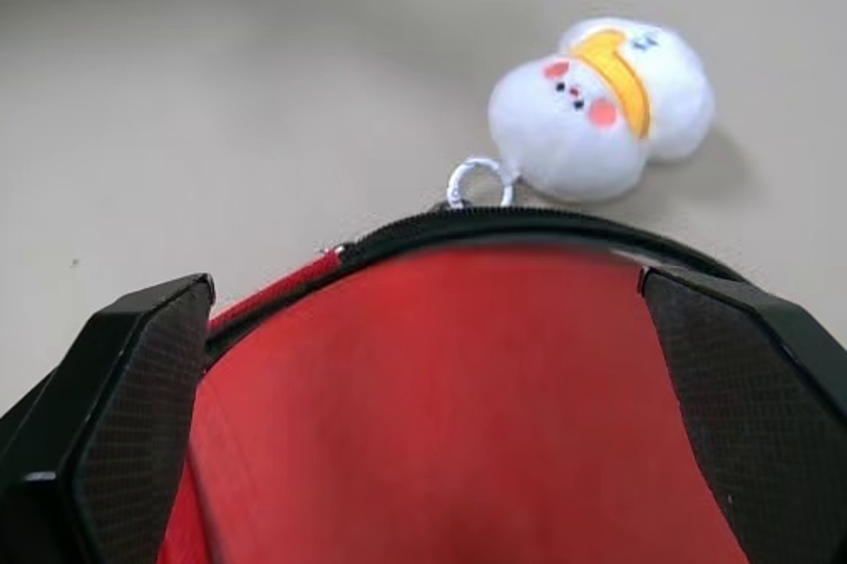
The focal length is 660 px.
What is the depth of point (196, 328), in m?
0.099
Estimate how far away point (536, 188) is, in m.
0.224
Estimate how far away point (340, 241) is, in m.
0.215
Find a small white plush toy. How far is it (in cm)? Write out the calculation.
Pixel: (621, 101)
Opposite edges: (502, 164), (695, 53)
Size in pixels = √((695 - 502)² + (164 - 53)²) = 223 px
Real size ≈ 7.0 cm
Distance from the camera = focal length × real size / size in pixels = 660 × 7.0 / 223 = 20.7 cm
